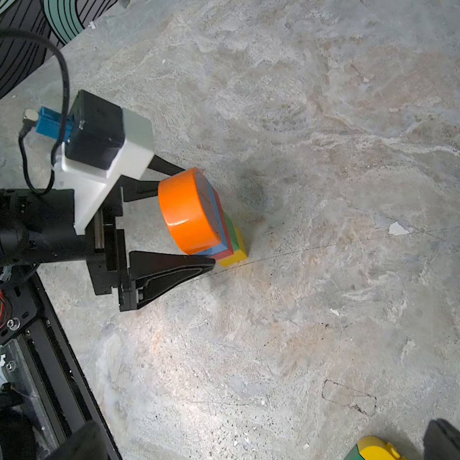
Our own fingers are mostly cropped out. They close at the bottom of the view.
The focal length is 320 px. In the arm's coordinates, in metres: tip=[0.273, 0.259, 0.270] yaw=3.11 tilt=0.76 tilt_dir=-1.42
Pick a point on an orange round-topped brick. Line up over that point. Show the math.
Orange round-topped brick: pixel (188, 201)
Going straight down, the gripper lands at: (299, 381)
Gap right in the image ≈ -0.077 m
Gap up in the image ≈ 0.133 m
Image right, in the arm's axes = (cos(yaw), sin(yaw)) = (cos(3.11), sin(3.11)) = (-1.000, 0.032)
Image up, in the arm's axes = (-sin(yaw), cos(yaw)) = (-0.032, -1.000)
Move = gap right * image right + gap up * image up = -0.077 * (-1.000, 0.032) + 0.133 * (-0.032, -1.000) = (0.073, -0.135) m
Target = tip + move = (0.273, 0.259) + (0.073, -0.135) = (0.346, 0.124) m
Distance to move = sqrt(0.073^2 + (-0.135)^2) = 0.153 m
Lined up to begin with (within 0.02 m)? 0.153 >= 0.02, so no
